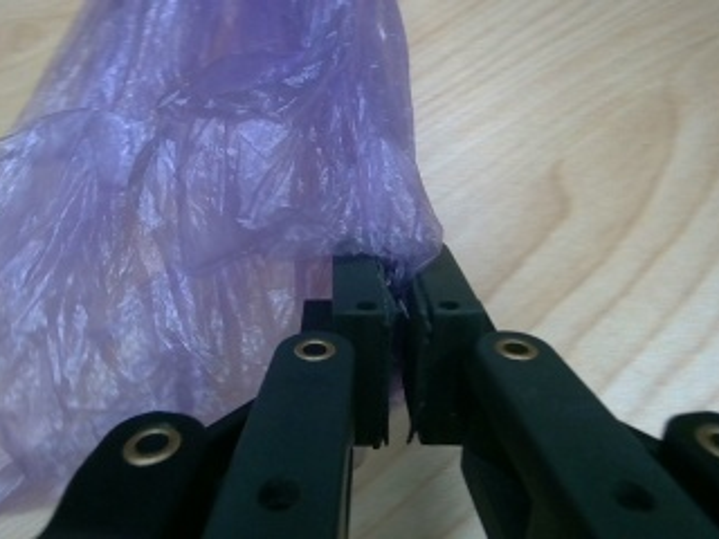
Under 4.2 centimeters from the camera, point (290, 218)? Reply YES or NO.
NO.
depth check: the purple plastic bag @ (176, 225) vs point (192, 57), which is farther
point (192, 57)
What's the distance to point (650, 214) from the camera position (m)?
0.132
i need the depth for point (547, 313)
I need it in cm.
11.9
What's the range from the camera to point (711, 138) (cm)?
14.5
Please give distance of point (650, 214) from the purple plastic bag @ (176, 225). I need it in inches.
4.8
